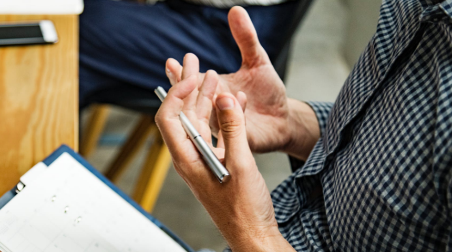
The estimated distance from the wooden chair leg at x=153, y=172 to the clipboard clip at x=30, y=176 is 52.2 cm.
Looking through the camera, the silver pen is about 75.0 cm away.
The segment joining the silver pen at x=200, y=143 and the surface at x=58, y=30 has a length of 36.1 cm.
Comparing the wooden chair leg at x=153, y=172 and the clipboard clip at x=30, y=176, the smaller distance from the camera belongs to the clipboard clip.
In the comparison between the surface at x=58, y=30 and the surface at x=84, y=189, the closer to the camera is the surface at x=84, y=189.
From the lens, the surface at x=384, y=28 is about 82.6 cm away.
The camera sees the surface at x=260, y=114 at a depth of 94.7 cm.
